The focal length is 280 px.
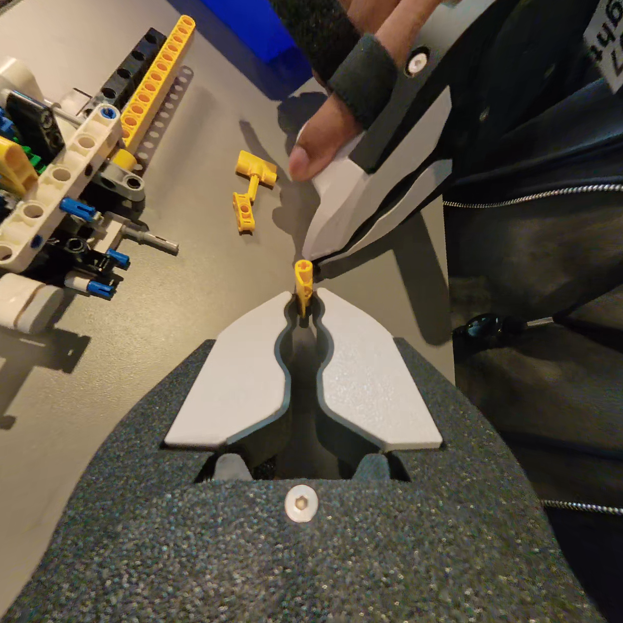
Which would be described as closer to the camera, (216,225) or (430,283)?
(216,225)

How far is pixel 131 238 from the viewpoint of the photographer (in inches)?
5.23

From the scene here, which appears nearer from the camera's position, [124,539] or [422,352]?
[124,539]

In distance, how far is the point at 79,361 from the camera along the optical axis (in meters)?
0.112

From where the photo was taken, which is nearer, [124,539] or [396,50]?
[124,539]

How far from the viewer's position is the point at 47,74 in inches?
5.32

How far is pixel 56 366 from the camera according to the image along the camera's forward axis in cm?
10.8

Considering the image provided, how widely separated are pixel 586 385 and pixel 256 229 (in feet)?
0.734

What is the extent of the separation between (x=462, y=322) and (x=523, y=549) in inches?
8.84

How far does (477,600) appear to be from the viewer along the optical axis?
4.0 cm

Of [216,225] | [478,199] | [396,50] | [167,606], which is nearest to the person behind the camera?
[167,606]

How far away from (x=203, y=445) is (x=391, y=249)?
189mm

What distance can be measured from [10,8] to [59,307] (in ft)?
0.516

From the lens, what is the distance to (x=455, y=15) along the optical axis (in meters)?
0.093

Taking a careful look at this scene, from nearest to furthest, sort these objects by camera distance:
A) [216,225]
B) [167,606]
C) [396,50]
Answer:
[167,606] → [396,50] → [216,225]

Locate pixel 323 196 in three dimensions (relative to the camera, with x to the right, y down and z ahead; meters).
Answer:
(0.006, -0.056, 0.134)

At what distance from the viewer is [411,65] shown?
101mm

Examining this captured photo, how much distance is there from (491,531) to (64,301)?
0.510 feet

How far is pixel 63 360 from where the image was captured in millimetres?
110

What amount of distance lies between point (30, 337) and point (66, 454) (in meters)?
0.048

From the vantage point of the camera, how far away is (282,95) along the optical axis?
0.204 metres

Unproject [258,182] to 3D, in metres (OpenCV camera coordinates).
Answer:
(-0.033, -0.079, 0.170)

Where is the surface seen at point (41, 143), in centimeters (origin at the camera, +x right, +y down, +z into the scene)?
(-8.6, -5.4, 8.7)
